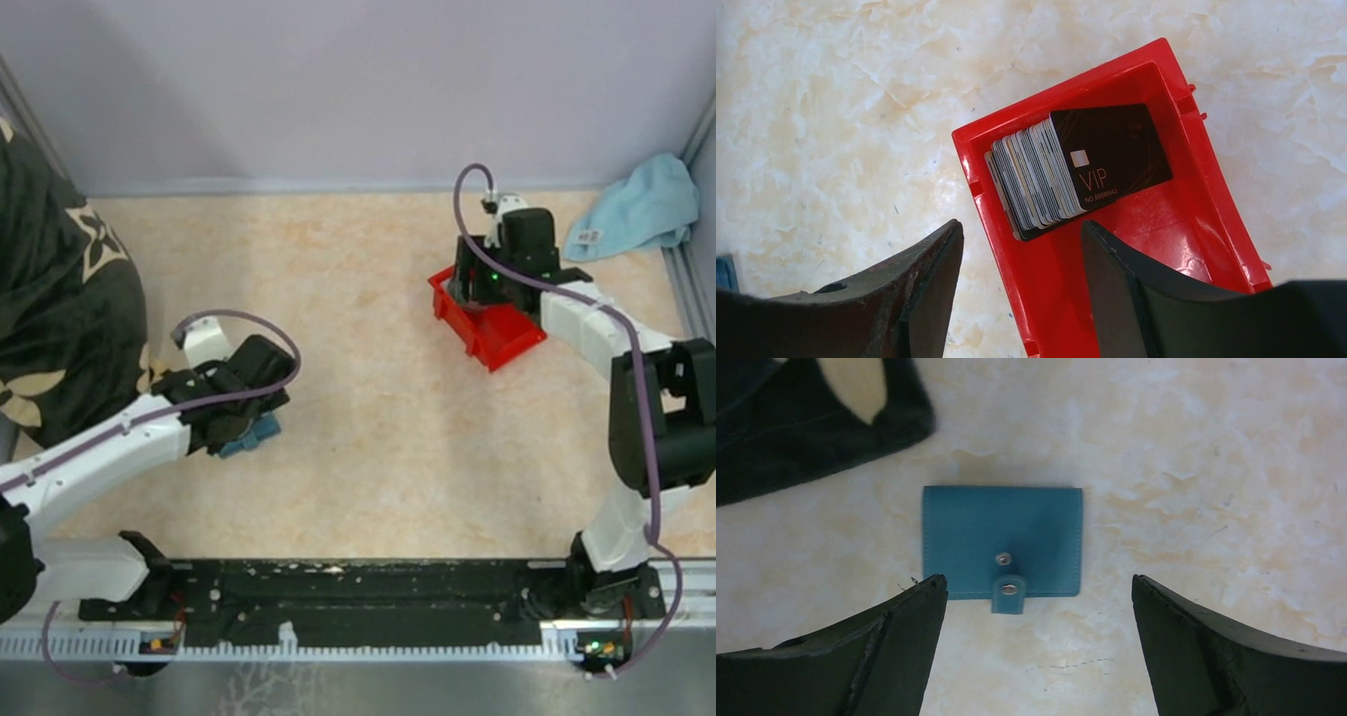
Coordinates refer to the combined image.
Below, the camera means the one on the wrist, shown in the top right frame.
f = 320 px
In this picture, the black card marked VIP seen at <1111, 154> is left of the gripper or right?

Right

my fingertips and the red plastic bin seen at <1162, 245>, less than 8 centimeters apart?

No

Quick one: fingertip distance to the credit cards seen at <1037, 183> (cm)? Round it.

3 centimeters

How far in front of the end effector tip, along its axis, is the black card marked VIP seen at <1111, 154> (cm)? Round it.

5 centimeters

